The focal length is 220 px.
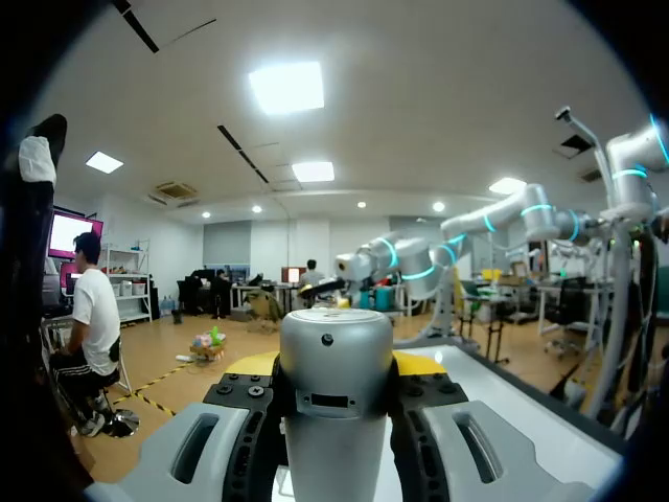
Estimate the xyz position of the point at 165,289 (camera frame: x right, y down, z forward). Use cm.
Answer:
(-408.2, 71.2, 397.6)

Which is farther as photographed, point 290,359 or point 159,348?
point 159,348

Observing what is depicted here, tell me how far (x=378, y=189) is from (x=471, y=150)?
1.965 m

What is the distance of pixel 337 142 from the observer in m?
2.502

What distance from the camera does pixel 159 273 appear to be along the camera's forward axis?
382.2cm

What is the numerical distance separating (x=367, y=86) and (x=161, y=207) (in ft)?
15.624

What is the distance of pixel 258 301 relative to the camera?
11.839 ft

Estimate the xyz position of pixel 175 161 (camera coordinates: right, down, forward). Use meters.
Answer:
(-2.346, -1.384, 2.277)

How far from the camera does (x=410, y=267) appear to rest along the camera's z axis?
0.615m

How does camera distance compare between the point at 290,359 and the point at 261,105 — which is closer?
the point at 290,359

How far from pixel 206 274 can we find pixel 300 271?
2453mm

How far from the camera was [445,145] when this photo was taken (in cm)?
239.0

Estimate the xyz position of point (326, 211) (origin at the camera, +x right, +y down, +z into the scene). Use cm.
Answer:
(-30.8, -108.7, 504.7)

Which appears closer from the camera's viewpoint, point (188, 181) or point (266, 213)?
point (188, 181)

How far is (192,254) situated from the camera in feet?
16.268

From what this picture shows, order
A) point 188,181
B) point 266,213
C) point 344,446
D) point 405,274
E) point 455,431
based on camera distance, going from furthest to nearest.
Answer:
1. point 266,213
2. point 188,181
3. point 405,274
4. point 344,446
5. point 455,431

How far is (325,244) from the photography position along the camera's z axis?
16.618 ft

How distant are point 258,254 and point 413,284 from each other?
4990 mm

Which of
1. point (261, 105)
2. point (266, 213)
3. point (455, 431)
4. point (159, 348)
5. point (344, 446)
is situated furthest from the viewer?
point (266, 213)

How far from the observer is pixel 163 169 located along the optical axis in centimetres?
237.6

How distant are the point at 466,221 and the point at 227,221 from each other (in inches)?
221.16

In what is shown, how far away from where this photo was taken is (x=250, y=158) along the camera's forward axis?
2.684 metres

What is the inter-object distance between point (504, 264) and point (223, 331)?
5.938m
